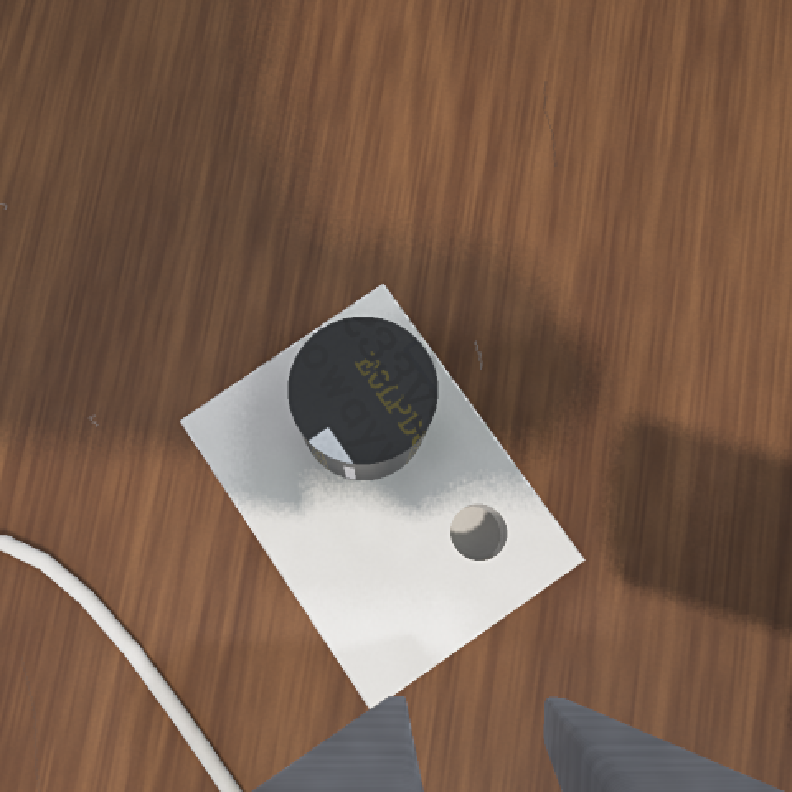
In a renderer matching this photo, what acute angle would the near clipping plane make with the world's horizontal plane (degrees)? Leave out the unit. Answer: 10
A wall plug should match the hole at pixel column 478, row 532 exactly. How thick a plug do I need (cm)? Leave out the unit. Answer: 1.1
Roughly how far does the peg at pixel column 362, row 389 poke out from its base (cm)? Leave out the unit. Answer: 3.3
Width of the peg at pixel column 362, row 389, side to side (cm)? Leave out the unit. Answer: 2.6
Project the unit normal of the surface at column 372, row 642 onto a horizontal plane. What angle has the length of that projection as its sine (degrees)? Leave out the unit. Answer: 0
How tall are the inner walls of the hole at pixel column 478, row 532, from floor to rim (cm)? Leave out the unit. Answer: 1.0
